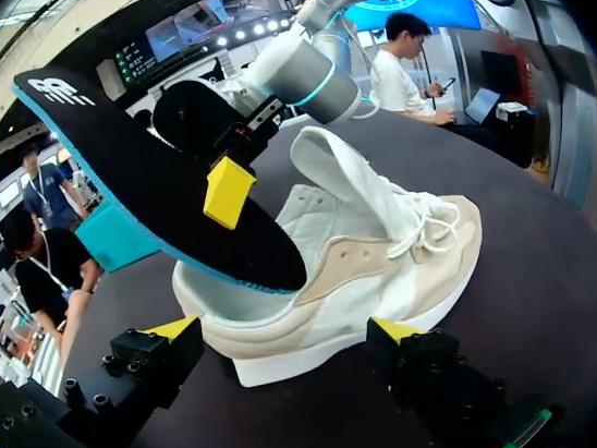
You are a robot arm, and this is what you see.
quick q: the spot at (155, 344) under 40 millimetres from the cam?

Nope.

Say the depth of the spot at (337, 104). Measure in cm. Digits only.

26.2

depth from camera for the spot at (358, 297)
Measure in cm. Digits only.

13.3

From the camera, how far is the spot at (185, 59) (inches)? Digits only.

183.5

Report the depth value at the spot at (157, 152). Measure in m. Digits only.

0.106

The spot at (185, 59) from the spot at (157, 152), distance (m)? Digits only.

7.141

